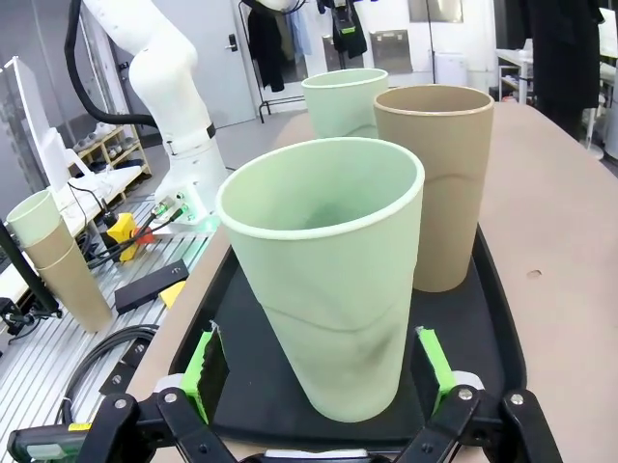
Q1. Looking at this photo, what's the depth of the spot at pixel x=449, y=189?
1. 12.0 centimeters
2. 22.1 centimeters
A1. 2.

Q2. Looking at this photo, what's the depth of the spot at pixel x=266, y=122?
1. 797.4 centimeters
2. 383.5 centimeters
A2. 2.

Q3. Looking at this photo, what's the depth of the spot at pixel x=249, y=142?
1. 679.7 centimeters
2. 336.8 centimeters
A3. 2.

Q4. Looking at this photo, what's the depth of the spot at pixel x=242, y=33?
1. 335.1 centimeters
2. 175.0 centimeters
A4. 1.

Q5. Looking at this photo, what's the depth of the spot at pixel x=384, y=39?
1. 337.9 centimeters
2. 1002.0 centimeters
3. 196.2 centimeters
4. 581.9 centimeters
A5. 1.

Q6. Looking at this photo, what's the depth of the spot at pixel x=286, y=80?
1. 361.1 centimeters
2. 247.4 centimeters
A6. 1.

